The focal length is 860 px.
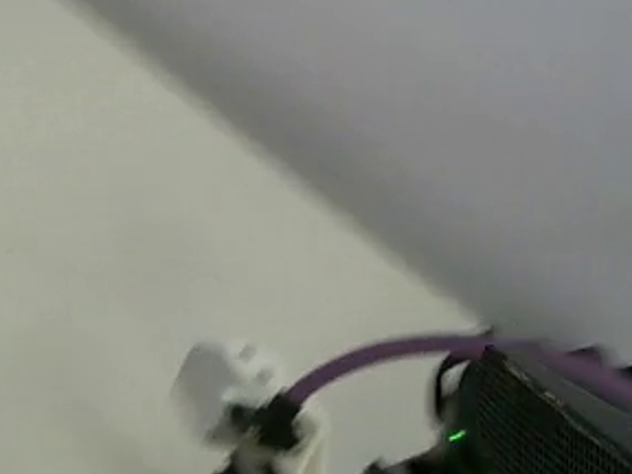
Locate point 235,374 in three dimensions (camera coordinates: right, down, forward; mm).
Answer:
(-31, 53, 328)

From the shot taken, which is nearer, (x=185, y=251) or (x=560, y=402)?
(x=560, y=402)

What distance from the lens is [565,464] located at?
112mm

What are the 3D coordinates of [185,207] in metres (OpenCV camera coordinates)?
(-0.121, -0.027, 0.784)

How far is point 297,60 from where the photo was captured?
2.863ft

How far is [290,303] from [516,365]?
0.63m

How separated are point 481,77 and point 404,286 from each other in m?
0.21

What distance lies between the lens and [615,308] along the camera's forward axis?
0.84 metres

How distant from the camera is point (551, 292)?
0.86 meters

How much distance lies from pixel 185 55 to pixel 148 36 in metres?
0.05

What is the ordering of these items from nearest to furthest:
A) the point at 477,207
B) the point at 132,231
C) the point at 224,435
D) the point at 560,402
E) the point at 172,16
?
the point at 560,402 < the point at 224,435 < the point at 132,231 < the point at 477,207 < the point at 172,16

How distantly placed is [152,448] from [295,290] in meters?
0.22

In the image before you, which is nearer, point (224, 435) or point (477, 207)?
point (224, 435)

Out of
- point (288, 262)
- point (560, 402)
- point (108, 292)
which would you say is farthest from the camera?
point (288, 262)

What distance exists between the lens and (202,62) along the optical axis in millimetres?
929

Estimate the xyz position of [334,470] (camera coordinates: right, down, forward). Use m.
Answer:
(0.013, 0.180, 0.663)

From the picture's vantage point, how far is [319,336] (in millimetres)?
751

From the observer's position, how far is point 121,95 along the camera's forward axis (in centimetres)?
85.0

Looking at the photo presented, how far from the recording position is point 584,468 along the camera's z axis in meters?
0.10

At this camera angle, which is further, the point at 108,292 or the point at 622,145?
the point at 622,145

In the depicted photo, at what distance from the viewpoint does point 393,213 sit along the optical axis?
2.964 ft

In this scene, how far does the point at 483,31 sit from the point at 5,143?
431 mm
